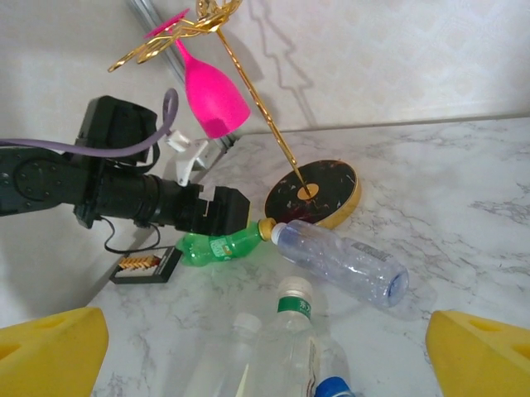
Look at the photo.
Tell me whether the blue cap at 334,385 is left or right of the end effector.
Right

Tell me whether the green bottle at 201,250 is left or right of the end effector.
Left

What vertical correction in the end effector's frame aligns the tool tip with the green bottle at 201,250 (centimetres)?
Down: 20.1 cm

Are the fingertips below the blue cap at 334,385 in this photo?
No

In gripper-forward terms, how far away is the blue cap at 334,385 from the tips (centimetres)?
11.6 cm

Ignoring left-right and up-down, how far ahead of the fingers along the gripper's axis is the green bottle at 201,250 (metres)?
0.347 m

